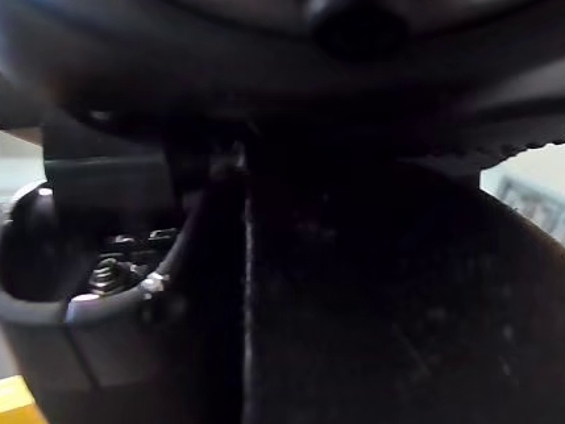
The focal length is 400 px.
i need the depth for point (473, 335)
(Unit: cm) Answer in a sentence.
Point (473, 335) appears at a camera distance of 5.1 cm.
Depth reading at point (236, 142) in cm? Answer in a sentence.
The camera sees point (236, 142) at a depth of 7.1 cm.
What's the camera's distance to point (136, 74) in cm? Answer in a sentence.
Measured from the camera, point (136, 74) is 6.1 cm away.
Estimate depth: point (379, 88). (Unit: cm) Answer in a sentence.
Point (379, 88) is at a depth of 6.0 cm.
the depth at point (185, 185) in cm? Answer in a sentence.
The camera is separated from point (185, 185) by 7.1 cm.
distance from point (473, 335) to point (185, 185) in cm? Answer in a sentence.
Measured point to point, point (473, 335) and point (185, 185) are 5.2 cm apart.
